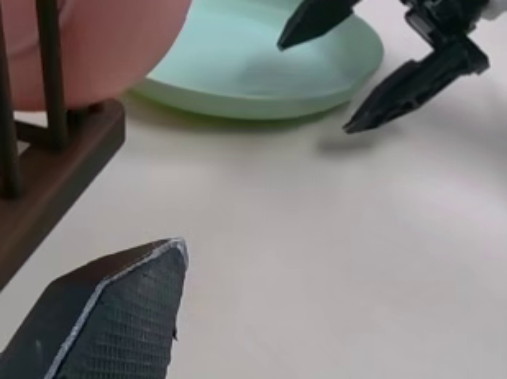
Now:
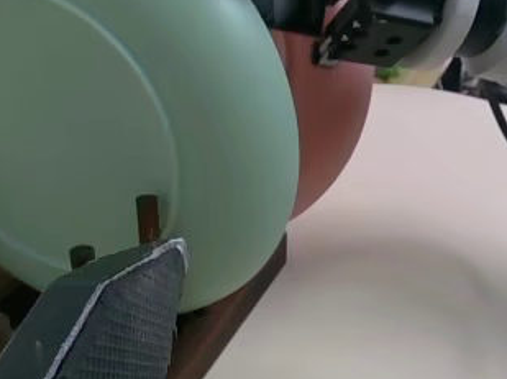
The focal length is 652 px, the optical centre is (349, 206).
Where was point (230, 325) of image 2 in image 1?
[53, 213]
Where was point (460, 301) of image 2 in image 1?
[319, 187]
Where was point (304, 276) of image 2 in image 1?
[146, 159]
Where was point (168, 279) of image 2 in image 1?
on the gripper
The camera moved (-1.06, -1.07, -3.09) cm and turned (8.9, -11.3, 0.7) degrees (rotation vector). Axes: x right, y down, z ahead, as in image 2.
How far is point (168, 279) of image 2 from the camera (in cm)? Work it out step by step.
In image 1: it moves with the camera, so can't triangulate
Depth ≈ 9.6 cm
